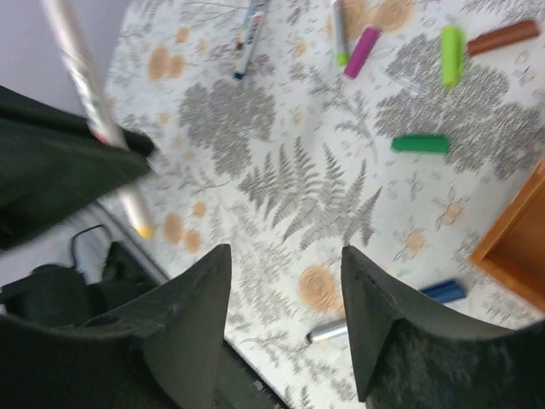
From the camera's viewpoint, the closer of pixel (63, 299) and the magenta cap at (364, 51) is the magenta cap at (364, 51).
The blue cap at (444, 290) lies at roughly 255 mm from the camera.
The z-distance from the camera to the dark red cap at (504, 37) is 238 mm.
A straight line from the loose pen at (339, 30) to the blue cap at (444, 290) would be 229 mm long.
